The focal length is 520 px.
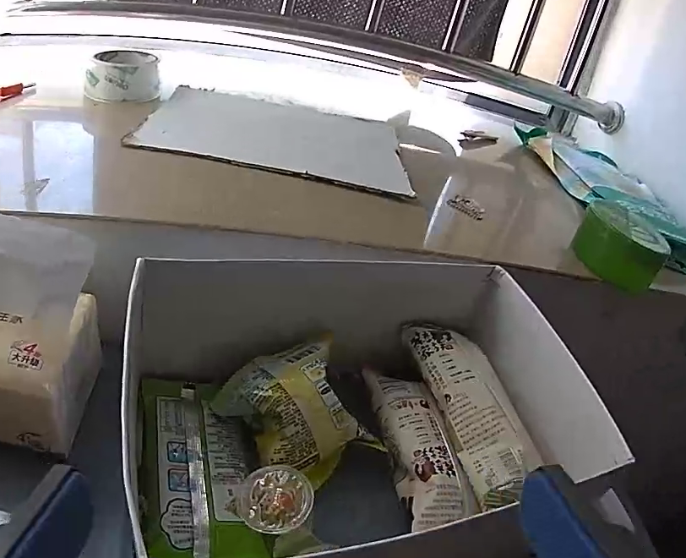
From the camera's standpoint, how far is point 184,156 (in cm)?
44.8

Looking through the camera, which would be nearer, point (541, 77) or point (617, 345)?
point (617, 345)

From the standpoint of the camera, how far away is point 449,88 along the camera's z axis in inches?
32.25

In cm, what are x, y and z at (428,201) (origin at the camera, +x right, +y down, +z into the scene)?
(8.4, -7.6, 50.0)

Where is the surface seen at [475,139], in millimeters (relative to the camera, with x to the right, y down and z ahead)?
(196, -206, 733)

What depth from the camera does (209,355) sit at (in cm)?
36.9

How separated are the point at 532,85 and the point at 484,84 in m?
0.084

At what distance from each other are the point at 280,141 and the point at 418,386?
281mm

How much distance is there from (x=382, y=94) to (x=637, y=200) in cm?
41.2

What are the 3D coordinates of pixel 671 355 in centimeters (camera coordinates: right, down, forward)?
(43.2, 9.1, 57.9)

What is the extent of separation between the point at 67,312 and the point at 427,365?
26.2 cm

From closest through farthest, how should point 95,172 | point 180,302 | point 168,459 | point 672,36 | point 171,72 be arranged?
point 168,459 → point 180,302 → point 95,172 → point 171,72 → point 672,36

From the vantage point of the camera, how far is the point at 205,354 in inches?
14.50

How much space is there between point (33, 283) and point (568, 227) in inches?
21.17

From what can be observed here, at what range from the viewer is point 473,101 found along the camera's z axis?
2.859ft

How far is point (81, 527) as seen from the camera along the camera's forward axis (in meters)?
0.089

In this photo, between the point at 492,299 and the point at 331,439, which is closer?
the point at 331,439

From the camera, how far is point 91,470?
0.303m

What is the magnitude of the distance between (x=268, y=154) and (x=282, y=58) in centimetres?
32.3

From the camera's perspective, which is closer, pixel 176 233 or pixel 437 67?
pixel 176 233

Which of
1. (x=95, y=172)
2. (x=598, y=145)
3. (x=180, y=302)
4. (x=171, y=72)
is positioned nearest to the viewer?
(x=180, y=302)

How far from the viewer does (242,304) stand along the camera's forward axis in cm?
35.4

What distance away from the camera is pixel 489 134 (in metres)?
0.784
